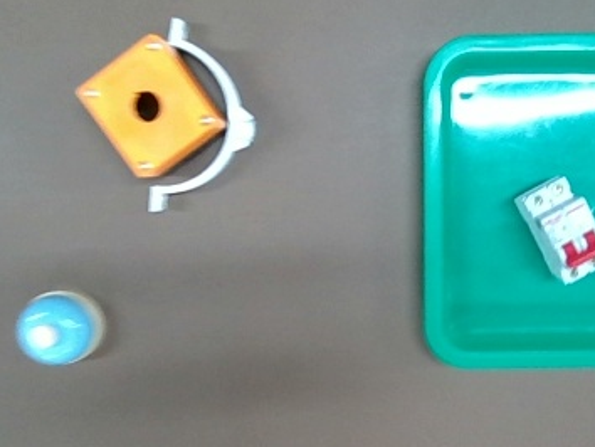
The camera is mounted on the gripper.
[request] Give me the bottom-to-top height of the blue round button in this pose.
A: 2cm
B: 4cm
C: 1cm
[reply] B
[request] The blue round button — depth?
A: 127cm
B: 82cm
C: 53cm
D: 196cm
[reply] C
